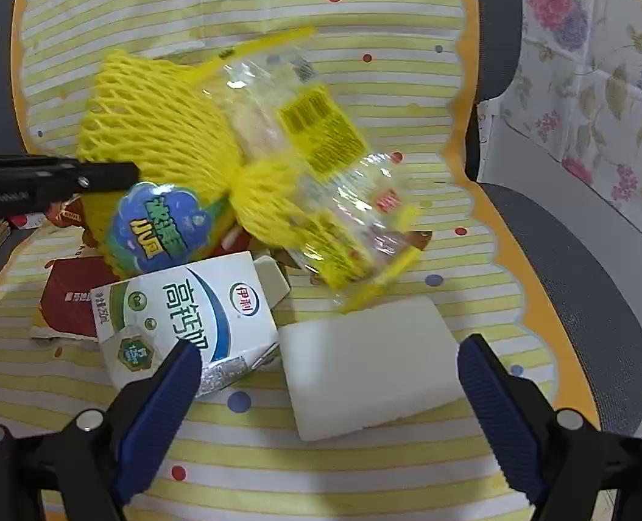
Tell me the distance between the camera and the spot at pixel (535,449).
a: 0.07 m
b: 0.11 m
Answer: a
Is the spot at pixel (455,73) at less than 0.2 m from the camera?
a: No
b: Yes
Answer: a
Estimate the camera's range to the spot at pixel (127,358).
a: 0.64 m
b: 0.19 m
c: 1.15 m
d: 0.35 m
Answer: b
